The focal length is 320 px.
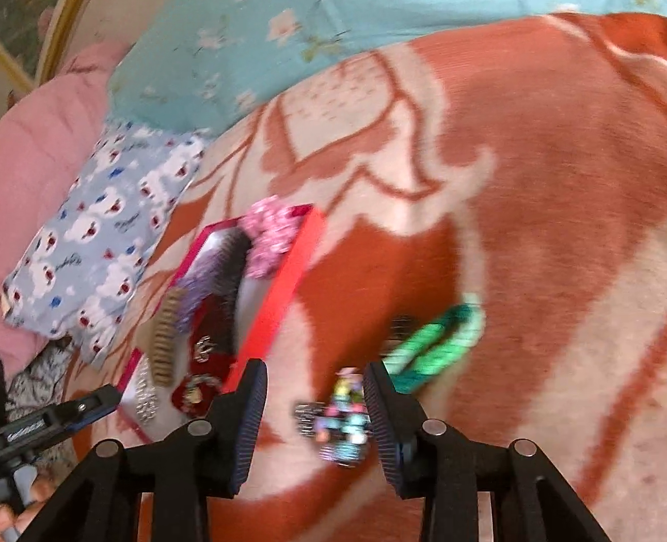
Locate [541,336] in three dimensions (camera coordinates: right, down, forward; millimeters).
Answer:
(120, 36, 151)

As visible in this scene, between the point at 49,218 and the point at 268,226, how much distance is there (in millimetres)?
534

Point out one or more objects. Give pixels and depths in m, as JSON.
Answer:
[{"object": "orange-and-cream blanket", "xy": [537, 240], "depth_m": 0.190}]

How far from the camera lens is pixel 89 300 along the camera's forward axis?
1.486ft

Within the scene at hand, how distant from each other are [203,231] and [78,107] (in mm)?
591

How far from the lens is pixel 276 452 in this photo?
208 mm

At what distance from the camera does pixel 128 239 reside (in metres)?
0.514

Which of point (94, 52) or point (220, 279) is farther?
point (94, 52)

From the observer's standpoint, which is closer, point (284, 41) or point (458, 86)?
point (458, 86)

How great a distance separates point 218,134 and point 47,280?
0.477 metres

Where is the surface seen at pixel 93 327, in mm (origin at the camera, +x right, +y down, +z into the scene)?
(-439, 99, 456)

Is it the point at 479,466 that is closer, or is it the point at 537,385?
the point at 479,466

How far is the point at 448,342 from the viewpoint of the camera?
0.182 m

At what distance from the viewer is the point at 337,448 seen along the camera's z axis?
0.622 ft

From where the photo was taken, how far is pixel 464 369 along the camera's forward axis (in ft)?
0.571

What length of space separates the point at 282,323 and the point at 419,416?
214mm

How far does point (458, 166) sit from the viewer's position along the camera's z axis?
11.30 inches

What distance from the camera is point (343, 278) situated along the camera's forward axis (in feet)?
0.935
